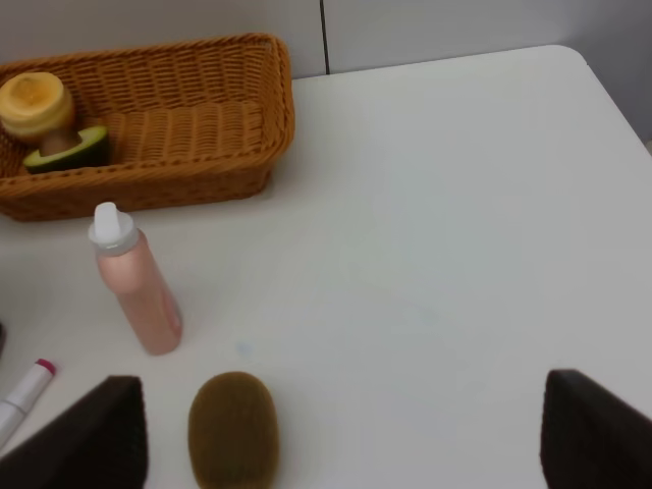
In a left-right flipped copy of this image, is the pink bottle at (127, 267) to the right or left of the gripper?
Right
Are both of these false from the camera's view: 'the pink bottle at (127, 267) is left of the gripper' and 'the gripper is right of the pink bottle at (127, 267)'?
No
